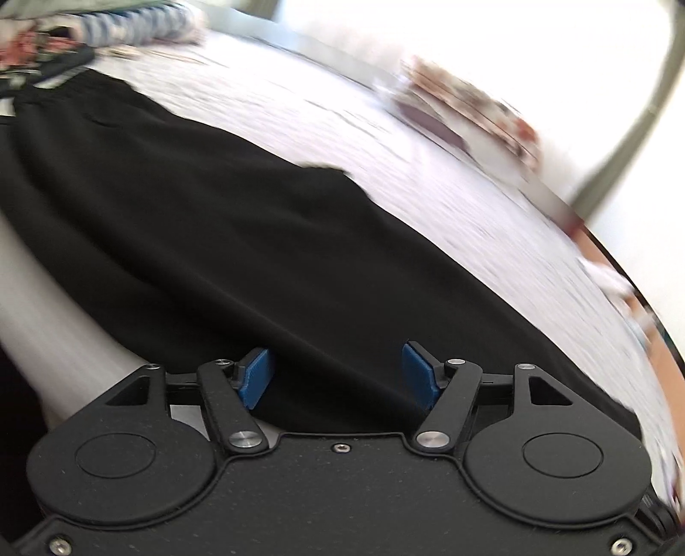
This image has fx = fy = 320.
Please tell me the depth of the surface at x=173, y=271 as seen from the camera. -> 15.1 cm
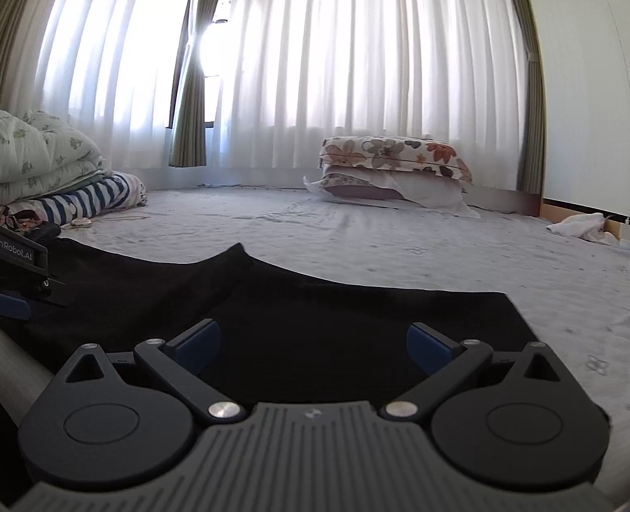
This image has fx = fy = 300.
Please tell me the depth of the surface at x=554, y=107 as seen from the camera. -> 119.2 cm
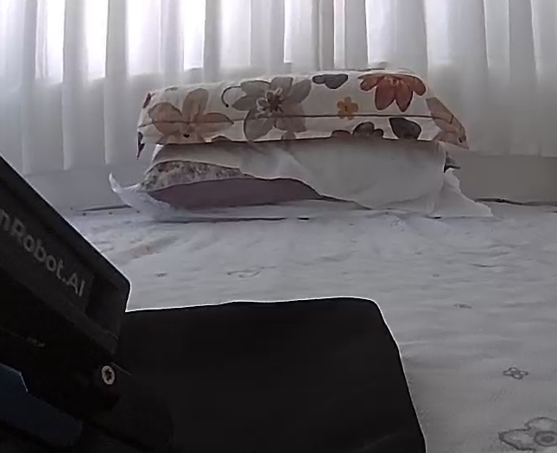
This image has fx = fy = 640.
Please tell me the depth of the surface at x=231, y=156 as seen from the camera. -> 138.3 cm
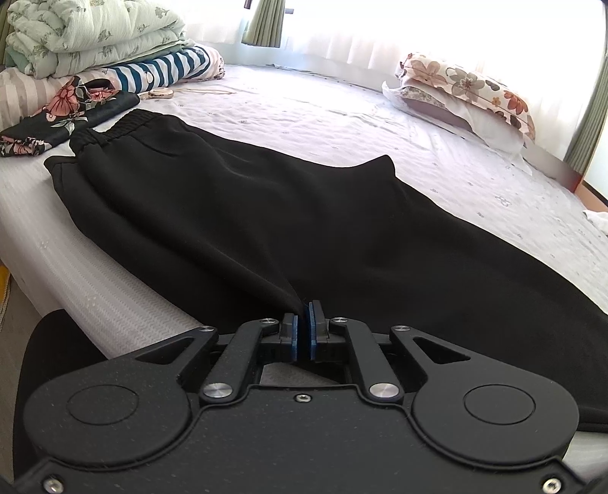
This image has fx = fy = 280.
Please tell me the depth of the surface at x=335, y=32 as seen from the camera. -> 141.2 cm
